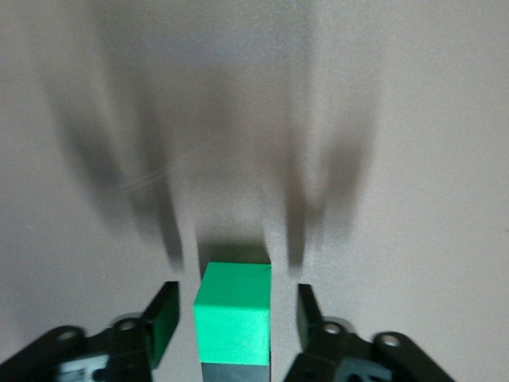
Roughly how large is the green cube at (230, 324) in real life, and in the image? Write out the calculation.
True size ≈ 4.7 cm
Edge pixels: (230, 363), (232, 262)
Apparent size = √((232 - 230)² + (363 - 262)²) = 101 px
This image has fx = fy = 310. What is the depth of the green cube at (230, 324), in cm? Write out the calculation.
Depth = focal length · true size / apparent size = 310 · 4.7 / 101 = 14.4 cm
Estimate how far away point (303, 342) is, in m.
0.13
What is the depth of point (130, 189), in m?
0.15
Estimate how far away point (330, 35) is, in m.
0.12
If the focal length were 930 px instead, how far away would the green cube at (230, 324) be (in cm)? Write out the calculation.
Depth = focal length · true size / apparent size = 930 · 4.7 / 101 = 43.3 cm
